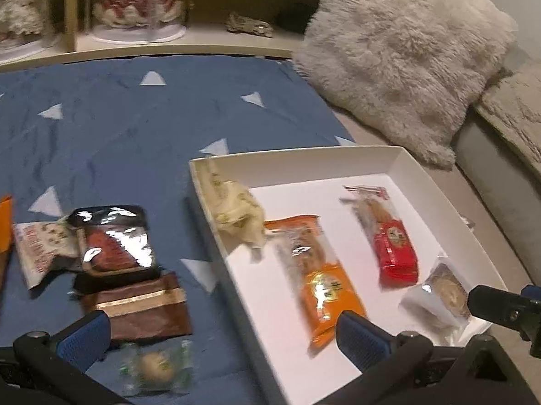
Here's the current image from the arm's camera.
If the brown pack seen at (145, 307) stays put and the orange snack pack seen at (320, 275) is nudged sideways toward it, is the orange snack pack seen at (320, 275) nudged left or right?
Answer:
Left.
If the picture were rotated 270 degrees clockwise, would the red pack seen at (388, 238) appear above or below the black-trayed cake?
Answer:
Above.
Suppose the robot wants the black-trayed cake to leave its view as fast as possible. Should it rotate the camera left or right?
Answer:
Right.
Sweeping across the picture rightward, which of the white-red wrapper seen at (40, 248) or the orange snack pack seen at (320, 275) gets touched first?
Answer:
The white-red wrapper.
If each half of the frame held a separate inventory, which half's inventory, left or right, would be missing the brown pack seen at (145, 307)?
Answer:
Right.
If the white shallow box seen at (403, 165) were slid sideways to the farther side edge of the photo, which edge would it reach, right or left?
Answer:
Left.
